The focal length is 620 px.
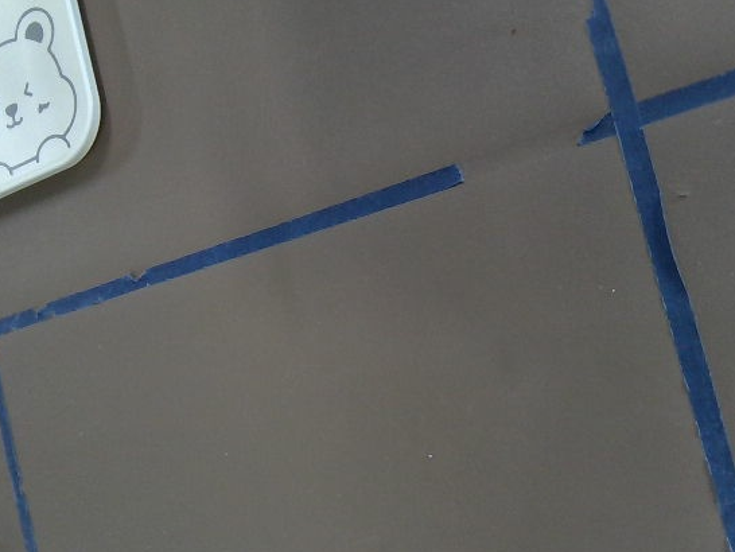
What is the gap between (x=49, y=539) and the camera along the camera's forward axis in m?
0.383

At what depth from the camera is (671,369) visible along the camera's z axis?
25.6 centimetres

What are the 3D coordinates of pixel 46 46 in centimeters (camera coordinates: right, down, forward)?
(-19.2, -13.7, 37.0)

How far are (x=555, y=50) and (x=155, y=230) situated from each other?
22.6 cm

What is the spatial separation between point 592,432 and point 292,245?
0.545ft

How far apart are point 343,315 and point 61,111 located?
214 millimetres

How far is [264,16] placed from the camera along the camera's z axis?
1.050 feet

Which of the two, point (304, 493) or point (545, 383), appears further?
point (304, 493)

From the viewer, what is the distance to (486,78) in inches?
11.05

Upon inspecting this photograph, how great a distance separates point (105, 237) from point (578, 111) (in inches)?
10.39

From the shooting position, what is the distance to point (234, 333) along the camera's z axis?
33.1 centimetres

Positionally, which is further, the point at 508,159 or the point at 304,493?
the point at 304,493

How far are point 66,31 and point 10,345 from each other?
0.196 m

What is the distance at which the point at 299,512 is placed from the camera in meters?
0.319

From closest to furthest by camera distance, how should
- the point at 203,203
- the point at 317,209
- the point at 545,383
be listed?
the point at 545,383 → the point at 317,209 → the point at 203,203

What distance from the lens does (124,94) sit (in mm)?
354

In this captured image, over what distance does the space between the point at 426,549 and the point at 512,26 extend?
0.244 meters

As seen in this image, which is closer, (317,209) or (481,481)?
(481,481)

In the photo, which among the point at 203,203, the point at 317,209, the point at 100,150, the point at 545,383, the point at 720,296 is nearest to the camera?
the point at 720,296

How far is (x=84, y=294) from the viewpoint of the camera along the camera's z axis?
1.208ft

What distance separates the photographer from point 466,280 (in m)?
0.286

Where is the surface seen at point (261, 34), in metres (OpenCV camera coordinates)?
(-0.054, -0.124, 0.321)

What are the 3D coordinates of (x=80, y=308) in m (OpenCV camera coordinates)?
(-0.172, 0.020, 0.369)
